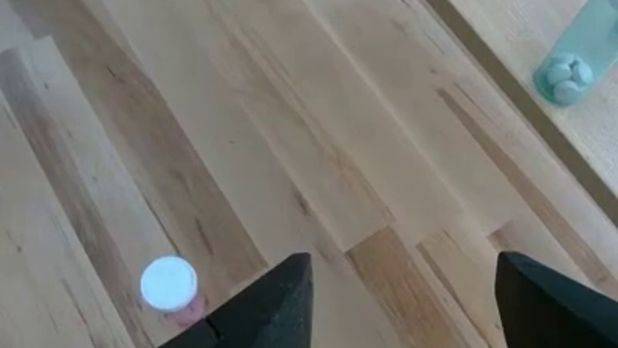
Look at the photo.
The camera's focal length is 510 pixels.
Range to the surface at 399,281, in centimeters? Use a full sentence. From the viewpoint of this photo, the surface at 399,281 is 32.5cm away.
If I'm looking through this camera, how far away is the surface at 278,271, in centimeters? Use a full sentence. The surface at 278,271 has a depth from the camera of 9.5cm.
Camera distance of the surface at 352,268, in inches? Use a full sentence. The surface at 352,268 lies at roughly 12.8in from the camera.
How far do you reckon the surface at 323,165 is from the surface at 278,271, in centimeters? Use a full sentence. The estimated distance from the surface at 278,271 to the surface at 323,165 is 26.2cm.
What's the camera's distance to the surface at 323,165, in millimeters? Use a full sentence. The camera is separated from the surface at 323,165 by 355mm.
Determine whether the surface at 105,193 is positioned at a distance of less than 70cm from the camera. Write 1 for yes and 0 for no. 1
